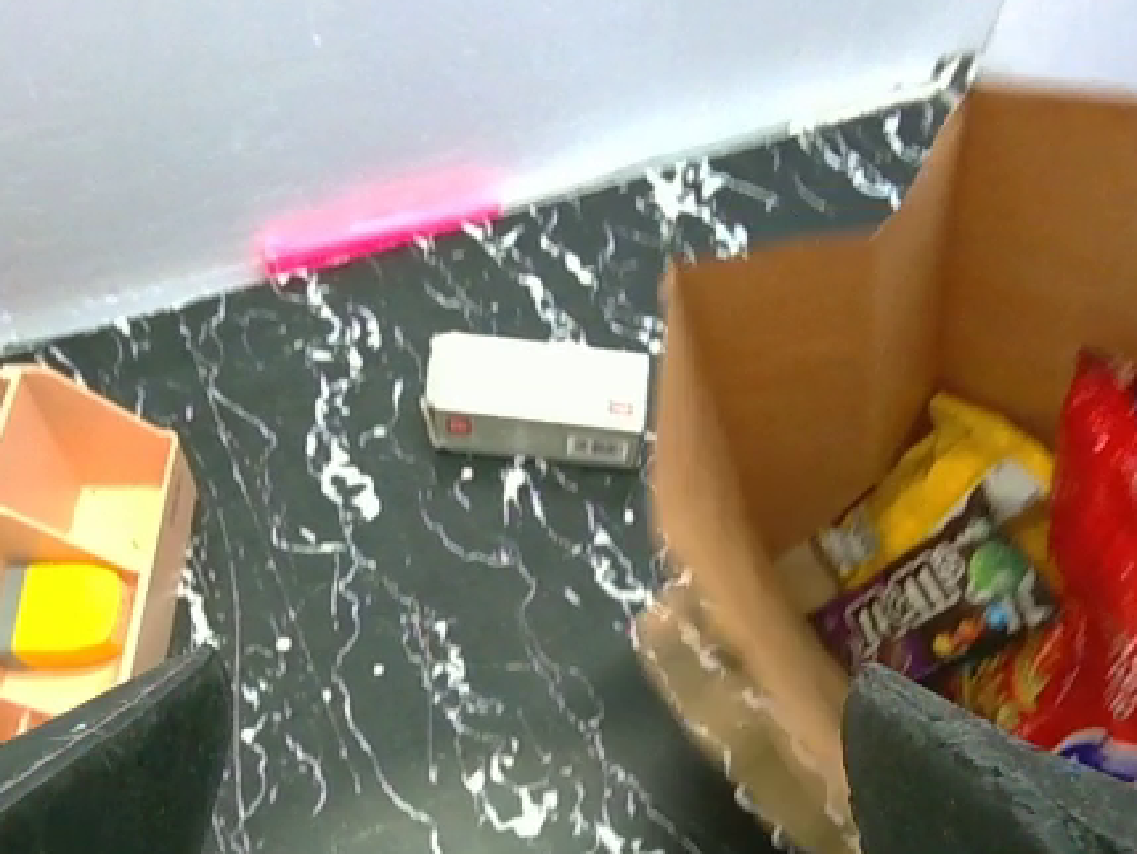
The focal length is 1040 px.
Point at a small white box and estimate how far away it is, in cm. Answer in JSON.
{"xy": [504, 396], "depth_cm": 54.8}
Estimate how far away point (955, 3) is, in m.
0.769
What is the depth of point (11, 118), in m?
0.536
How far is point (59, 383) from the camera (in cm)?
48.4
